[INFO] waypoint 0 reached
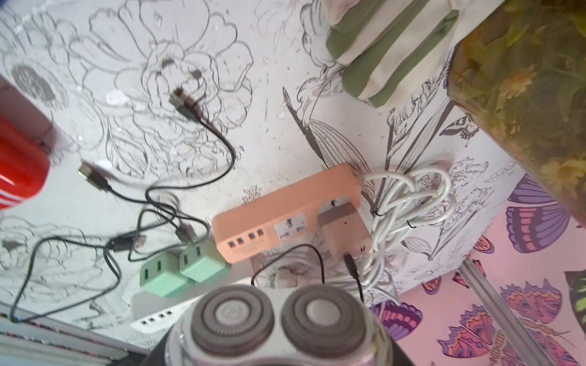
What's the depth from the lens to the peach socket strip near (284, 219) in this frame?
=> Approximately 28.5cm
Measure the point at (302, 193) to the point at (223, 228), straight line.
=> Approximately 8.7cm
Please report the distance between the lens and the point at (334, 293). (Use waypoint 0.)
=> Approximately 7.3cm
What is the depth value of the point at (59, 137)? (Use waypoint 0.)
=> Approximately 18.2cm
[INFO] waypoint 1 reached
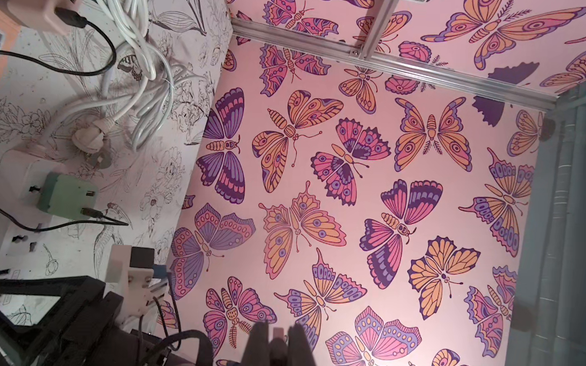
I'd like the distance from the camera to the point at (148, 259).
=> Approximately 30.5cm
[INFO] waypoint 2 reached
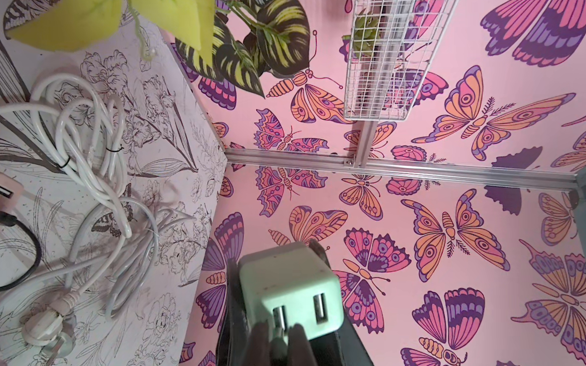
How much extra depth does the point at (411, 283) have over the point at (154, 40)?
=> Approximately 24.9cm
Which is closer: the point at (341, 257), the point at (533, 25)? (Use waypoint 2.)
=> The point at (533, 25)
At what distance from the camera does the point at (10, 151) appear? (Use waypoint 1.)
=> Approximately 27.3cm
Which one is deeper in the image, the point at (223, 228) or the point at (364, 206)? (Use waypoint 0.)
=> The point at (364, 206)
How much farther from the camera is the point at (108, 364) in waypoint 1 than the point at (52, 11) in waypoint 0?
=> 8.0cm
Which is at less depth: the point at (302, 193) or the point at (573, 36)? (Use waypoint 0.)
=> The point at (573, 36)
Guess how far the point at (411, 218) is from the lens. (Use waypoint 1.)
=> Approximately 81.3cm
